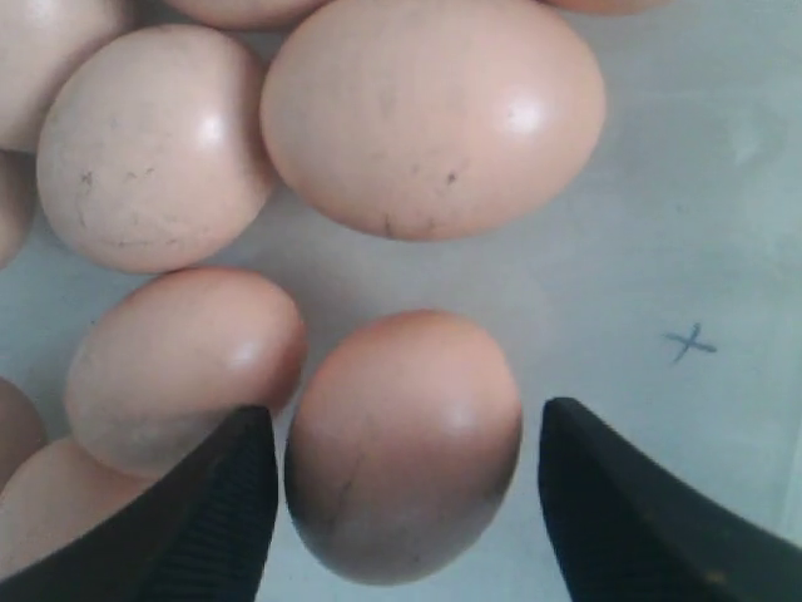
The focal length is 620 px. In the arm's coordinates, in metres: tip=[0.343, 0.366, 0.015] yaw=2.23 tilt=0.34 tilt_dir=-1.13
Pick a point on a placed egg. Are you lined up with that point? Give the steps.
Placed egg: pixel (405, 444)
Spot straight below the gripper: (406, 450)
Offset right in the picture ≈ 0.005 m
Offset up in the picture ≈ 0.013 m
Picture right, in the arm's axes = (cos(yaw), sin(yaw)) = (cos(2.23), sin(2.23)) = (-0.612, 0.790)
Picture up, in the arm's axes = (-sin(yaw), cos(yaw)) = (-0.790, -0.612)
Move = offset right × picture right + offset up × picture up = 0.005 × (-0.612, 0.790) + 0.013 × (-0.790, -0.612) = (-0.013, -0.004) m
New position = tip + move = (0.343, 0.366) + (-0.013, -0.004) = (0.330, 0.362) m
Distance to move = √((-0.013)² + (-0.004)²) = 0.014 m
Lined up (within 0.02 m)? 0.014 < 0.02, so yes
